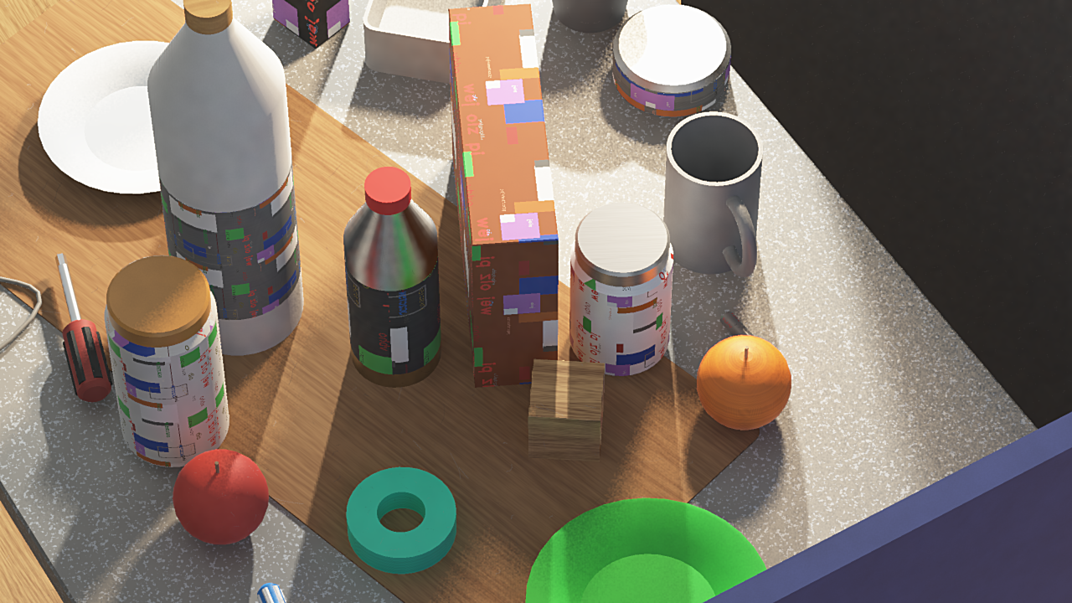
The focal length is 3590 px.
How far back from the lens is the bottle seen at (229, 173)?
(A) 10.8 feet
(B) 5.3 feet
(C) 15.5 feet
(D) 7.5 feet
D
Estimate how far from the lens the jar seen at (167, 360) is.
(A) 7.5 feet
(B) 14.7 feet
A
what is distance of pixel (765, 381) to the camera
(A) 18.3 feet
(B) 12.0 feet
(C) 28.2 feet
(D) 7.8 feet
D
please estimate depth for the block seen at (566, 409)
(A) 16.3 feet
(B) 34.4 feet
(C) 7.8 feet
C
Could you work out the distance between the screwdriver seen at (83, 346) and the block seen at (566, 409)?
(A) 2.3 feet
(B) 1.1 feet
B
